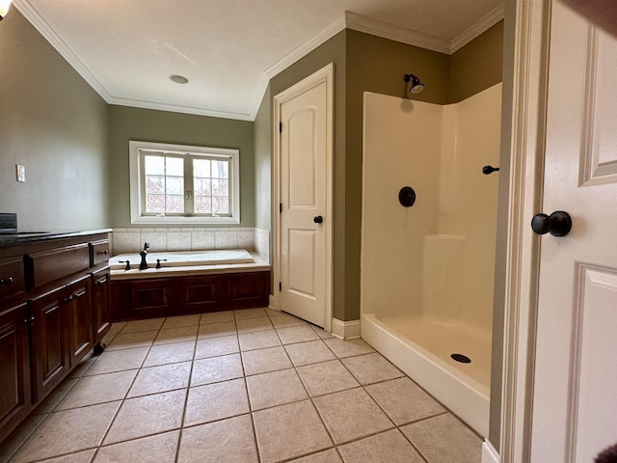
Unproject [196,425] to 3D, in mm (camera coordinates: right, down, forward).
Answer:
(-497, 860, 1141)

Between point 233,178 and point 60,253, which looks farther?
point 233,178

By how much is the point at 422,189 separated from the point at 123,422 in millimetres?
2283

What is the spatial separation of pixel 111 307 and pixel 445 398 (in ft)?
8.65

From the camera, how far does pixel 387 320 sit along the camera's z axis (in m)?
2.01

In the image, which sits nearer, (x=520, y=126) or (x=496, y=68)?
(x=520, y=126)

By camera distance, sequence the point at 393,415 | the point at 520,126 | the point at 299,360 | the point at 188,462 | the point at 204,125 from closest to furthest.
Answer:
the point at 520,126
the point at 188,462
the point at 393,415
the point at 299,360
the point at 204,125

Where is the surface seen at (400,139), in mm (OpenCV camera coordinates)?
(703, -703, 1968)

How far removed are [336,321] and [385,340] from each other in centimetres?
40

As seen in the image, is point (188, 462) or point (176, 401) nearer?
point (188, 462)

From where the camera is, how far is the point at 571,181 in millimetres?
632

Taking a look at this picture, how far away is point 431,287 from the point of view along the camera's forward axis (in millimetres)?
2082

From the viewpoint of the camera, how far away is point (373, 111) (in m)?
1.89

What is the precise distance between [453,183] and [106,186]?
379 centimetres

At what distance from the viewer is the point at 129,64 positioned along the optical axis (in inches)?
96.4

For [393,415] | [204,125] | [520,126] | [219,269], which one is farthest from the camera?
[204,125]

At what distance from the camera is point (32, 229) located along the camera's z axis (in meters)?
1.89

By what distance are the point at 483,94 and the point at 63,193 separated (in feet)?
11.4

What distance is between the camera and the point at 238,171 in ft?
12.2

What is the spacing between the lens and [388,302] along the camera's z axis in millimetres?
2012

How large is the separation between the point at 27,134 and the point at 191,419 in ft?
7.24

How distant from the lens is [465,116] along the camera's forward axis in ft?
6.49

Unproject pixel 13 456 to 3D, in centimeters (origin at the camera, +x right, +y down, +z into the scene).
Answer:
(-114, 87, 100)
